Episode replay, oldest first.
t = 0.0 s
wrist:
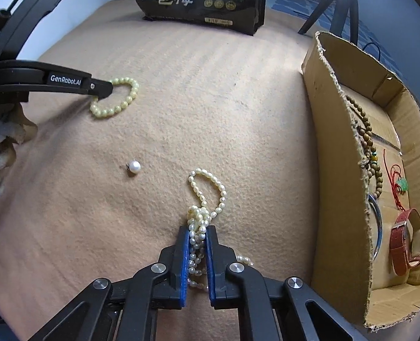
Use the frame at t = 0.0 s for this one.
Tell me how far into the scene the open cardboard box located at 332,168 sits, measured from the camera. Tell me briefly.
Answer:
Somewhere near 10.6 centimeters.
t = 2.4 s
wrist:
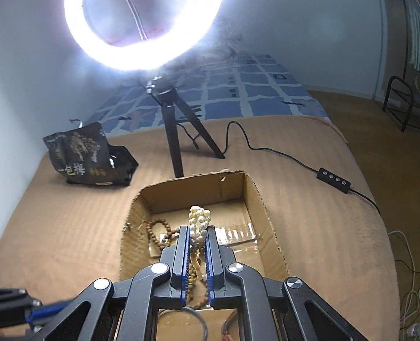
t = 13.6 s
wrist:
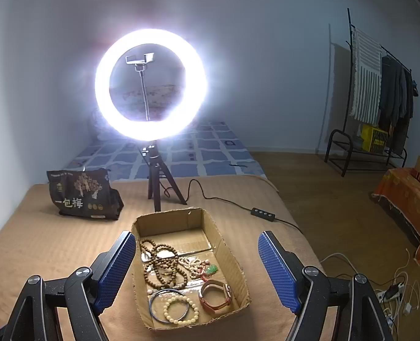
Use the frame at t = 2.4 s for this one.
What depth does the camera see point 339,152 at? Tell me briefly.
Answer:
Around 34.9 centimeters.
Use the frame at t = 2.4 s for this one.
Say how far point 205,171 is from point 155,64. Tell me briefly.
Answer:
21.1 centimeters
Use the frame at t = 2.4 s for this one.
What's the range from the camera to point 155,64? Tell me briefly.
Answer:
Maybe 22.8 centimeters.
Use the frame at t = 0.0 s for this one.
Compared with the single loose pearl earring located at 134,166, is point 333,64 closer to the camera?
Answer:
No.
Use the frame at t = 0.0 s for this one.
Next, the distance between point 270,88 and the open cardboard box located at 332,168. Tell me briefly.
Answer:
Roughly 10.9 centimeters.
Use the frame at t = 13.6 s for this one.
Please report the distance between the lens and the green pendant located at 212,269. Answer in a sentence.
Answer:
It's 33.3 centimeters away.
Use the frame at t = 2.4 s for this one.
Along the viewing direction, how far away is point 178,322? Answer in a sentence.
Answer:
I'd say 16.8 centimeters.
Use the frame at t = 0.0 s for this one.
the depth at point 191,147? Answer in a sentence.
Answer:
The camera is 14.3 centimeters from point 191,147.
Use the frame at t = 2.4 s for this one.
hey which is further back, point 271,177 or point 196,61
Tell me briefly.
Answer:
Probably point 196,61.
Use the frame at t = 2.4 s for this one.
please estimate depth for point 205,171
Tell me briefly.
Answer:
Roughly 36.1 centimeters from the viewpoint.
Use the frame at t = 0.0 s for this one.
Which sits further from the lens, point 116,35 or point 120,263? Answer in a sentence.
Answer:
It's point 116,35.
